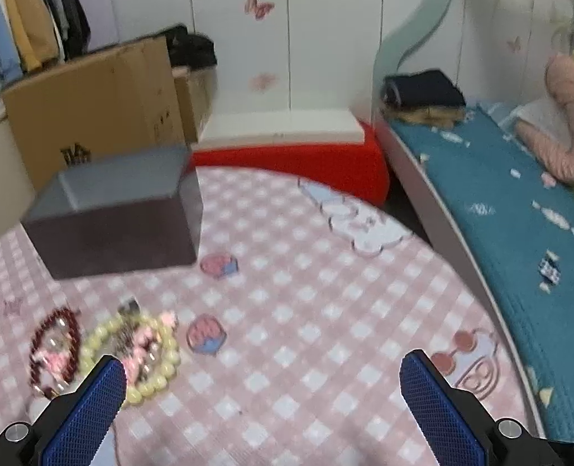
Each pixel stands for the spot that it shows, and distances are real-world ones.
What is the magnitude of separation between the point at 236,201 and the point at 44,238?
0.19m

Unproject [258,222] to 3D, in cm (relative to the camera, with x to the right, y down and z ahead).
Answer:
(-2.6, -1.0, 31.7)

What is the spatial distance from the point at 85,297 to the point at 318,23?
1.46 m

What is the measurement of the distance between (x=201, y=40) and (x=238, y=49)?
24.3 centimetres

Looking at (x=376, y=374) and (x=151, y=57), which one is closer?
(x=376, y=374)

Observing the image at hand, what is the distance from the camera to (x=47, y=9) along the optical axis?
832 millimetres

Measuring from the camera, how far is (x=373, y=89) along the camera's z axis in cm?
147.9

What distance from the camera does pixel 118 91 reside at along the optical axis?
743 millimetres

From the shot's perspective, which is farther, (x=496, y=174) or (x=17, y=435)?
(x=496, y=174)

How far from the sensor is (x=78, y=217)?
0.23m

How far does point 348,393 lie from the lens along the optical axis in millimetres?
185

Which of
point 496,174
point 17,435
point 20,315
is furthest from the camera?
point 496,174

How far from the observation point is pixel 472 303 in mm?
232

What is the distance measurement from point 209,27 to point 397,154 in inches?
37.46

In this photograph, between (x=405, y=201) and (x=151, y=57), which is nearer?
(x=151, y=57)

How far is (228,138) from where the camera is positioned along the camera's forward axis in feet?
4.25

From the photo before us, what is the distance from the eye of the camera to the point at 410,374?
0.334ft

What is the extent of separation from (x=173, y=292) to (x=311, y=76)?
1.43m

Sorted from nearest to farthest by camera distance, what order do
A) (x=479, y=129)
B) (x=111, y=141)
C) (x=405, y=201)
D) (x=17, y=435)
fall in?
1. (x=17, y=435)
2. (x=111, y=141)
3. (x=479, y=129)
4. (x=405, y=201)

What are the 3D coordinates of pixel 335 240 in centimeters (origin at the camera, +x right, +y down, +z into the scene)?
(4.1, 0.6, 29.4)

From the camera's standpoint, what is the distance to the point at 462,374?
0.19 metres

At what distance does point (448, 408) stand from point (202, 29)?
62.36 inches

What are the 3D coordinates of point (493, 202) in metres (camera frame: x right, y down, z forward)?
(0.589, -0.098, 0.858)
